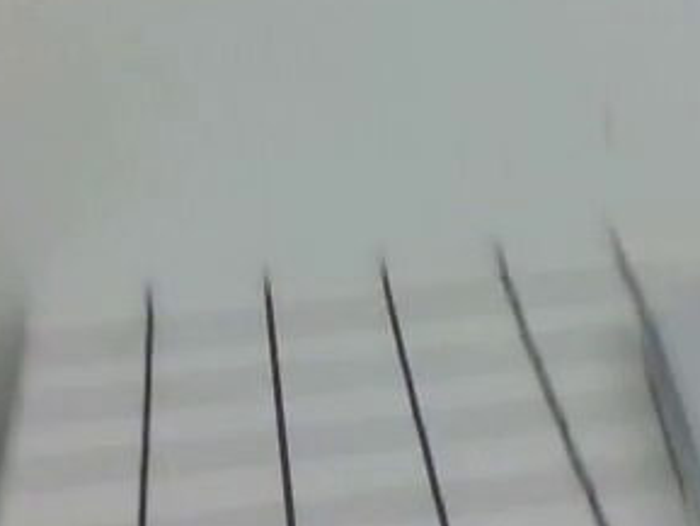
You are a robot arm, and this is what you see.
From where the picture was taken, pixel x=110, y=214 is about 24.4 inches away.
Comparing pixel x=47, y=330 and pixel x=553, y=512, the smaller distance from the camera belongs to pixel x=553, y=512.
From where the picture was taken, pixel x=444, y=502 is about 19.7 inches away.
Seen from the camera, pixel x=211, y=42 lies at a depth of 23.0 inches.
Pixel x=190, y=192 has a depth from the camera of 24.4 inches.
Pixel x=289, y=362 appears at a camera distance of 23.2 inches.
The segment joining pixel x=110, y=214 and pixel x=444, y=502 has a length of 8.2 inches.
